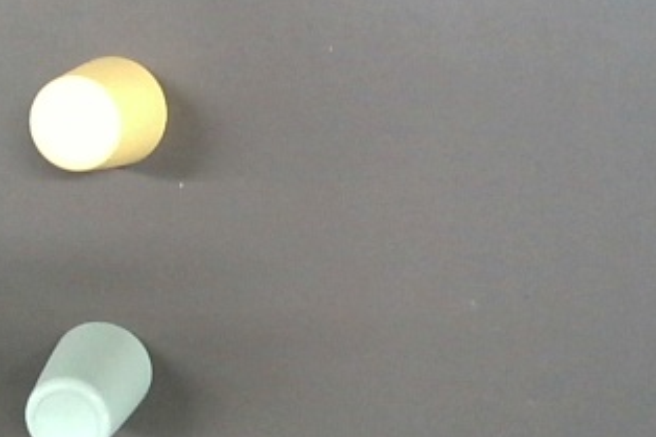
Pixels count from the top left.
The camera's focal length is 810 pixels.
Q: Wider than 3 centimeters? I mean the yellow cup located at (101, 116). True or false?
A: True
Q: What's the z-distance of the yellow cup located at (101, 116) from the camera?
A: ~48.2 centimeters
